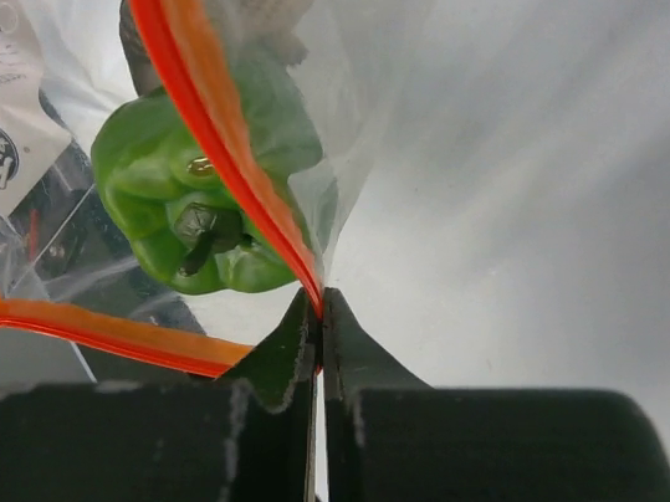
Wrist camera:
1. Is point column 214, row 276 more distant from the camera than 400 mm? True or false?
False.
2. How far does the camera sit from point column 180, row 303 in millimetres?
372 mm.
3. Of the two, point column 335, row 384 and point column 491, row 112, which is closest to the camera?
Point column 335, row 384.
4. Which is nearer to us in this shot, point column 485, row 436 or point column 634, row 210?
Point column 485, row 436.
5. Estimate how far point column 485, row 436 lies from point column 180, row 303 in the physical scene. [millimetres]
364 mm.
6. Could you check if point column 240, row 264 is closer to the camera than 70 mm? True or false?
False.
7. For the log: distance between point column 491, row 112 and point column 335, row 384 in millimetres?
179 mm.
